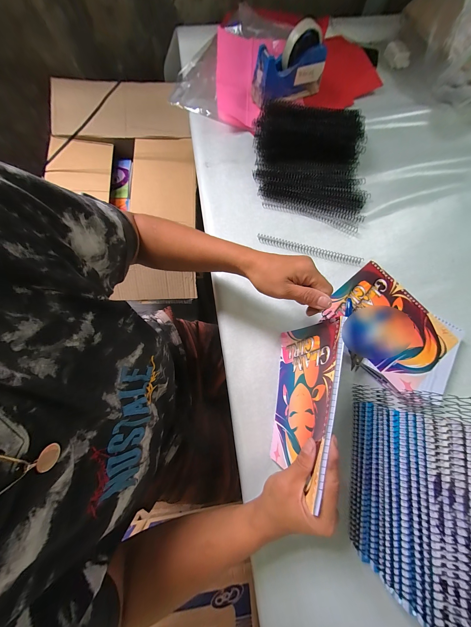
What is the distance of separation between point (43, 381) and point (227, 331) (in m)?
0.266

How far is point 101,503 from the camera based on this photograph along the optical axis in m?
0.204

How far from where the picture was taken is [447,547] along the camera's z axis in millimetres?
204

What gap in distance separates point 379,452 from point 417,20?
1.012 metres

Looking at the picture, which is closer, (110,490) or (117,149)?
(110,490)

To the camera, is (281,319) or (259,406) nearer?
(259,406)

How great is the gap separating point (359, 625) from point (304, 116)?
832 millimetres

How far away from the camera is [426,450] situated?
0.239 metres

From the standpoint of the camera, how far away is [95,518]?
197mm

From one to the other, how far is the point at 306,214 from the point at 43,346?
1.571 feet

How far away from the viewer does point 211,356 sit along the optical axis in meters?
0.492

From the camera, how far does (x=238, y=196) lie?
18.29 inches

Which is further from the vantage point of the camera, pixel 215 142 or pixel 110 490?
pixel 215 142

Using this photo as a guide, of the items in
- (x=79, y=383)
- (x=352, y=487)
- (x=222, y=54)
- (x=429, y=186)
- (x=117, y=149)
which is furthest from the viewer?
(x=117, y=149)

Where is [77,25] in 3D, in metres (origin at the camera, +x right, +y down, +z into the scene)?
(-0.503, -0.918, 0.686)

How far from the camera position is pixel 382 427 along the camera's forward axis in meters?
0.299

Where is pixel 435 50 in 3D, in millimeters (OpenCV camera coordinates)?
(477, -629, 514)

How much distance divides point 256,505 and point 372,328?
1.033 ft

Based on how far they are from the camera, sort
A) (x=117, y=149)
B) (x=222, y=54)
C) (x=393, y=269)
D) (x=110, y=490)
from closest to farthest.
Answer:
1. (x=110, y=490)
2. (x=393, y=269)
3. (x=222, y=54)
4. (x=117, y=149)

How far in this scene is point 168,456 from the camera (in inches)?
16.07

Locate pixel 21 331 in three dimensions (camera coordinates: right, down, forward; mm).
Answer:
(-144, 12, 145)

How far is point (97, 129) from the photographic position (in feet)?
2.148

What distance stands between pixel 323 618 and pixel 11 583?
0.401 meters
